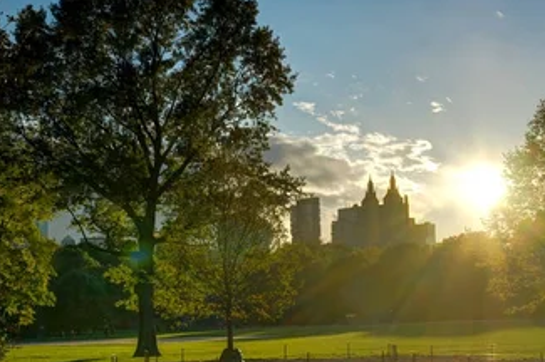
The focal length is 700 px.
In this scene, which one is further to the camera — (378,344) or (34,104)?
(378,344)

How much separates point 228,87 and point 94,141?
26.9 ft

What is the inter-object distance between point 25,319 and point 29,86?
18359 mm

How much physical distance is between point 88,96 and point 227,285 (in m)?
13.2

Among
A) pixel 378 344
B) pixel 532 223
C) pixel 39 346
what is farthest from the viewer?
pixel 39 346

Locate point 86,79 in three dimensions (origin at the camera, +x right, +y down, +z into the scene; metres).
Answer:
(-10.25, -5.57, 39.96)

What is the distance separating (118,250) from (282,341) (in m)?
27.0

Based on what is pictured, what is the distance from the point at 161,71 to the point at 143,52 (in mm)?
1572

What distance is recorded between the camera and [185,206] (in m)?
41.9

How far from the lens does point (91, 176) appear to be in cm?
4077

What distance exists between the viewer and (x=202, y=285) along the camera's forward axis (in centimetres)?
4264

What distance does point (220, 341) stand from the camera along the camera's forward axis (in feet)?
230

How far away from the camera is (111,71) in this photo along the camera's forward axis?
39.9m

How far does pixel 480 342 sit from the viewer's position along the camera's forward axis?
55.2 m

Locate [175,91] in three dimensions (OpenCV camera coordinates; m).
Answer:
(-5.48, -5.07, 40.63)

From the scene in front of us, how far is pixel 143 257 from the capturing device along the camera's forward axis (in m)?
42.3

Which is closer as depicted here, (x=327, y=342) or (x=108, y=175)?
(x=108, y=175)

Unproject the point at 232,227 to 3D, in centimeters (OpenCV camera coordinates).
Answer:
(-236, 275, 4158)

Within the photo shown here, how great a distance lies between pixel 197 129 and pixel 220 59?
4.31 metres

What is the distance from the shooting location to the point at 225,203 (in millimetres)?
40282

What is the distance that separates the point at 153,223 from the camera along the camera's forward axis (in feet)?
140

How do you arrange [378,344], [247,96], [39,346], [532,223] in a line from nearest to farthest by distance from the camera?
1. [532,223]
2. [247,96]
3. [378,344]
4. [39,346]

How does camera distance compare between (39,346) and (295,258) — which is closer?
(295,258)
